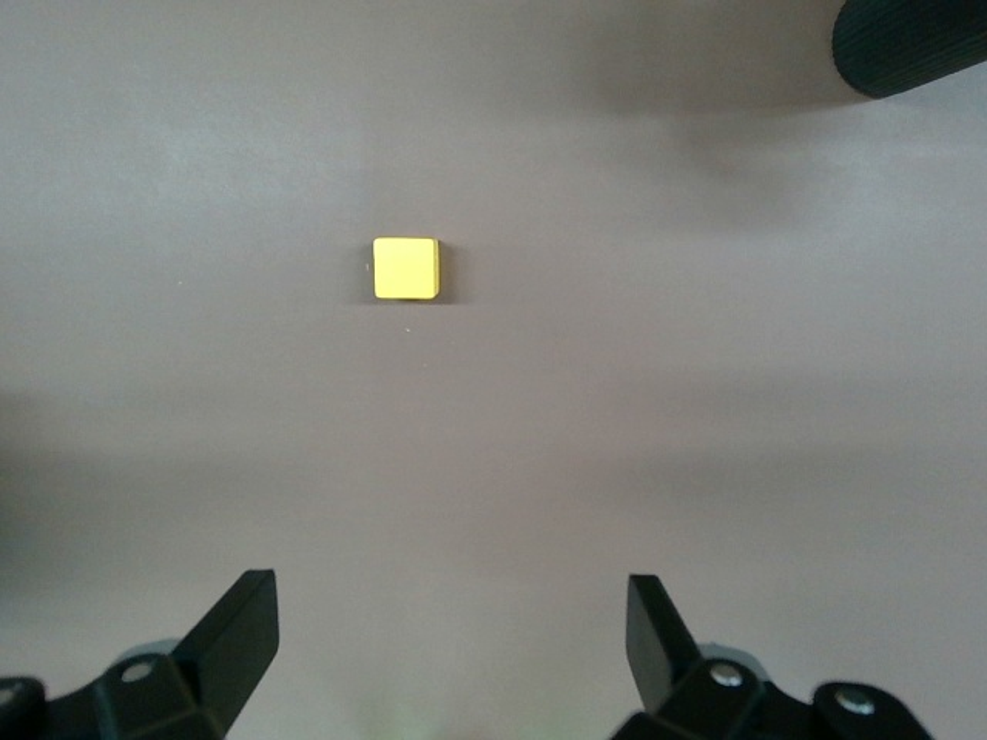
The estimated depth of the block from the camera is four hundred ninety-seven millimetres.
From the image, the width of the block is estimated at fifty-four millimetres.
